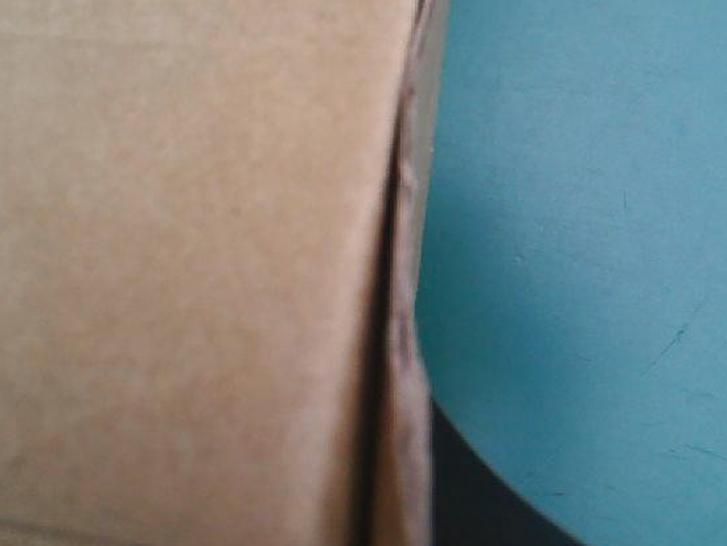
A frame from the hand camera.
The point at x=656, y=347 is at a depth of 265 mm.
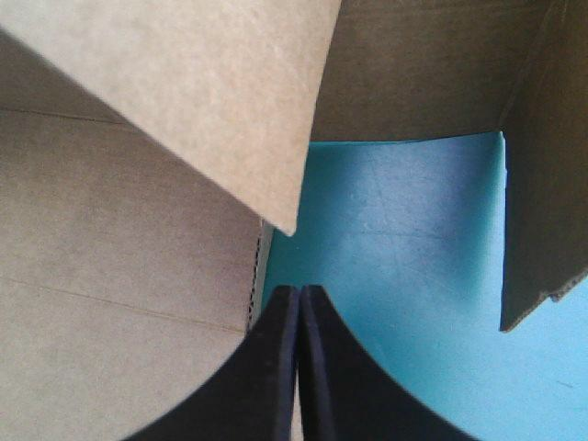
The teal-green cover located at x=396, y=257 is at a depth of 223 mm.
